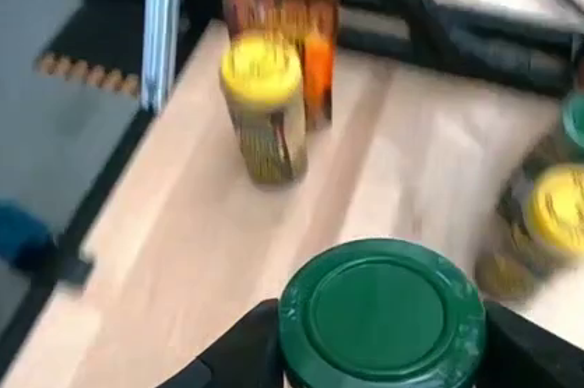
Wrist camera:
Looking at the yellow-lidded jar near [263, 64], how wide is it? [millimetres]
It measures about 47 mm.
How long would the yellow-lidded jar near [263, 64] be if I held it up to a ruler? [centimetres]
About 10.8 cm.
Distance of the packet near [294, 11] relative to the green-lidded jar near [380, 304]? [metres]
Roughly 0.259 m in a straight line.
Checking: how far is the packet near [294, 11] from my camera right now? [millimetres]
It's 293 mm away.
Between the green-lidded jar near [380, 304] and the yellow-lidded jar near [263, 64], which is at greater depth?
The yellow-lidded jar.
